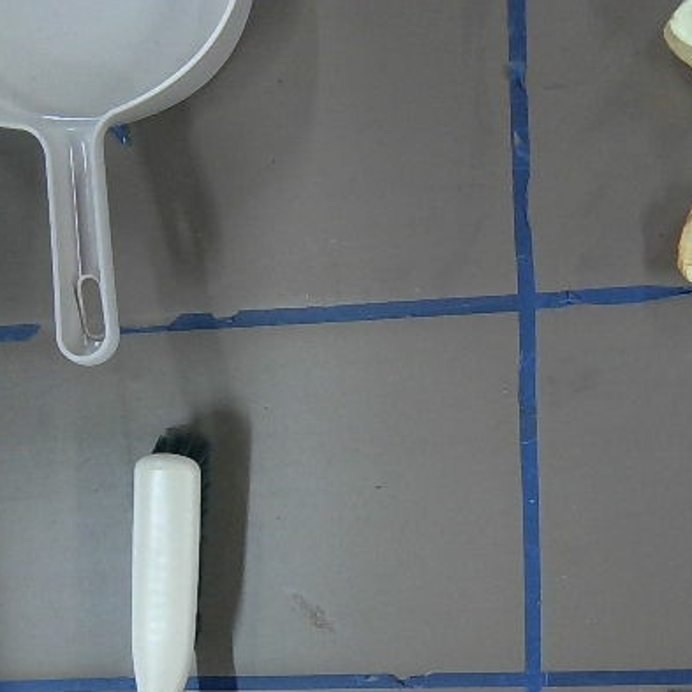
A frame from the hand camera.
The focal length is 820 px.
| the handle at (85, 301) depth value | 17 in |
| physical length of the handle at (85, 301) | 5 in |
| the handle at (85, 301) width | 1 in |
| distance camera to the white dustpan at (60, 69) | 19 in |
